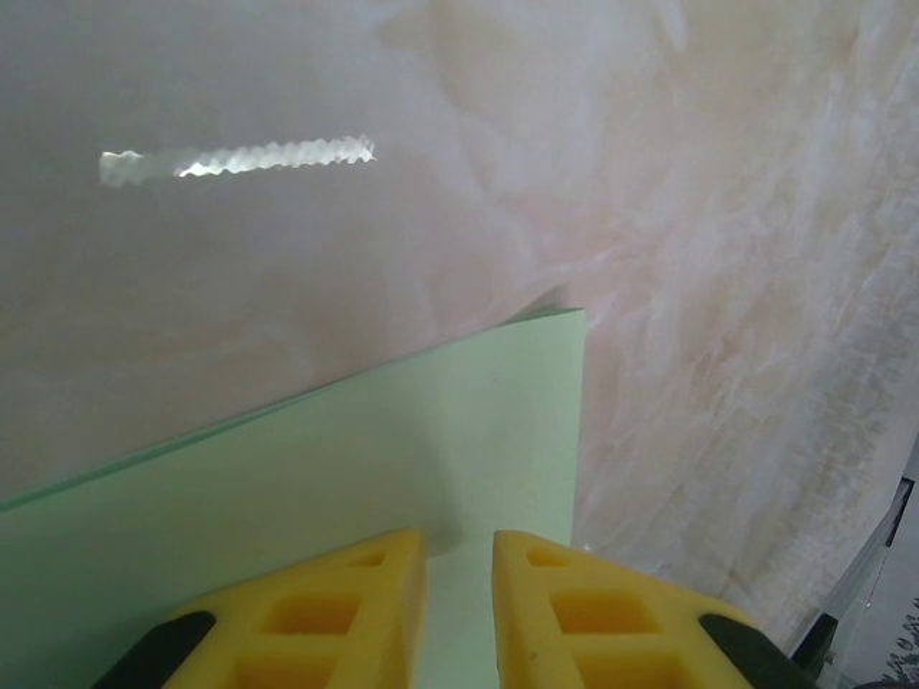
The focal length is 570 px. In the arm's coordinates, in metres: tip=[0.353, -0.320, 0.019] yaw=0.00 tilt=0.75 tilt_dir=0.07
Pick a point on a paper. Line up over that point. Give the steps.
Paper: pixel (451, 441)
Spot straight below the gripper: (446, 548)
Gap right in the image ≈ 0.001 m
Gap up in the image ≈ 0.021 m
Image right, in the arm's axes = (cos(yaw), sin(yaw)) = (cos(0.00), sin(0.00)) = (1.000, 0.000)
Image up, in the arm's axes = (-sin(yaw), cos(yaw)) = (0.000, 1.000)
Move = gap right × image right + gap up × image up = 0.001 × (1.000, 0.000) + 0.021 × (0.000, 1.000) = (0.001, 0.021) m
Target = tip + move = (0.353, -0.320) + (0.001, 0.021) = (0.354, -0.299) m
Distance to move = √(0.001² + 0.021²) = 0.021 m
Lined up already (within 0.02 m)? 0.021 ≥ 0.02, so no
